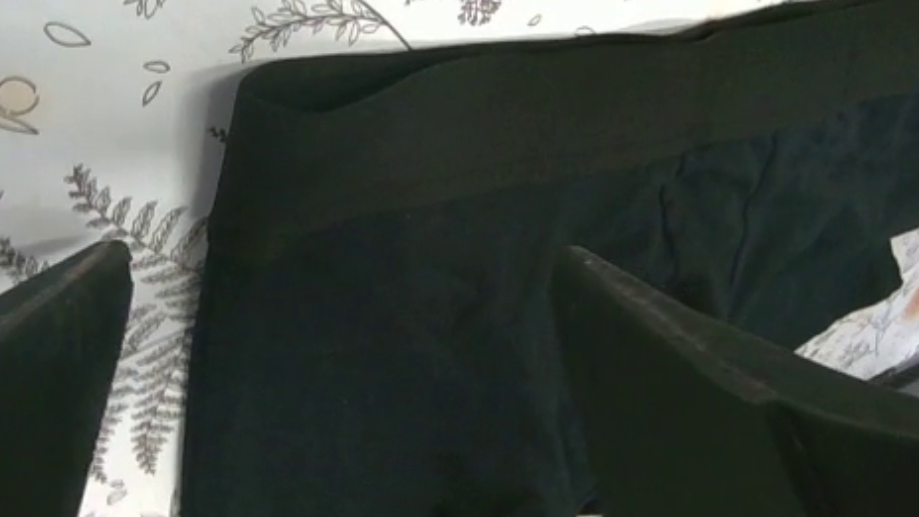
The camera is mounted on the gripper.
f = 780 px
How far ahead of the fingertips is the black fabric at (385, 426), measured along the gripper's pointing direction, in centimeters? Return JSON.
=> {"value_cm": 0.7}
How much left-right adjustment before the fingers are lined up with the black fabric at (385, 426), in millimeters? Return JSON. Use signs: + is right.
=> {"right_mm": 13}
